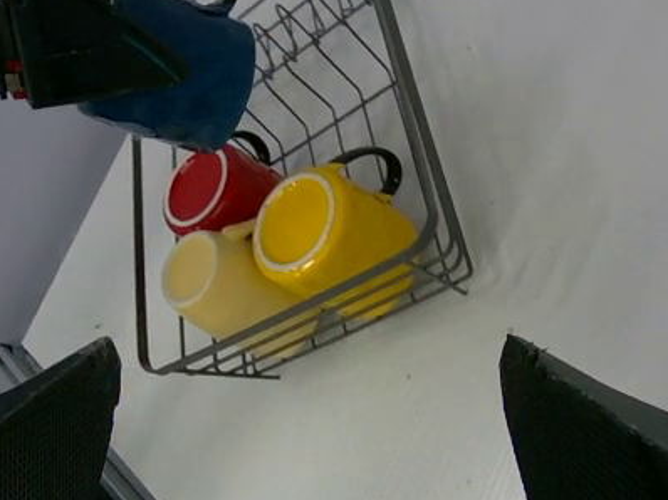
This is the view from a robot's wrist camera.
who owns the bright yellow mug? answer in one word unknown
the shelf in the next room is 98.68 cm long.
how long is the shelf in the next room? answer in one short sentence the shelf in the next room is 98.68 cm long.
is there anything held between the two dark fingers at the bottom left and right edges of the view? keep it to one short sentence no, those two fingers aren't holding anything.
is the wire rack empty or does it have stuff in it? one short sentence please it has a few mugs in it.
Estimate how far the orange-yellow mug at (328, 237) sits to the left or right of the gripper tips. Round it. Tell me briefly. About 0.01 metres to the right, I think.
